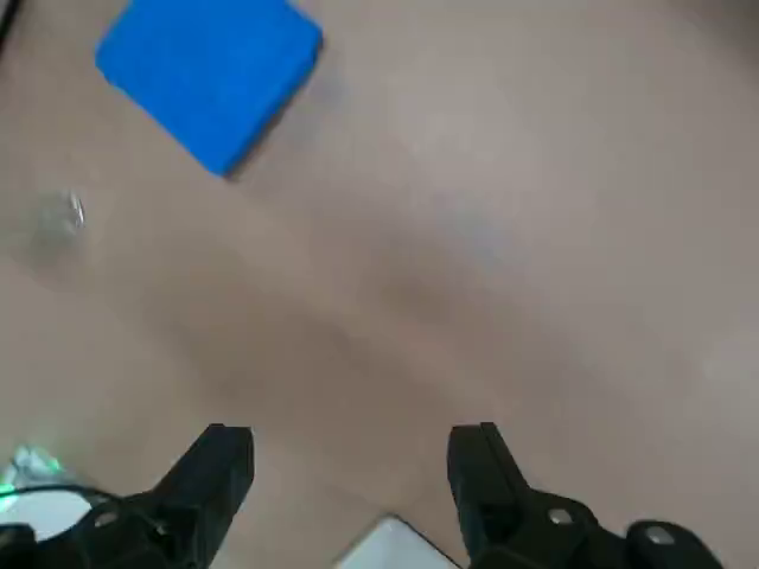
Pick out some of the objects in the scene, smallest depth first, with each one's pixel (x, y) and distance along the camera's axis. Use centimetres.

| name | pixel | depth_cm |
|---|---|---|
| blue cloth | [214, 74] | 46.4 |
| clear glass object | [49, 223] | 55.4 |

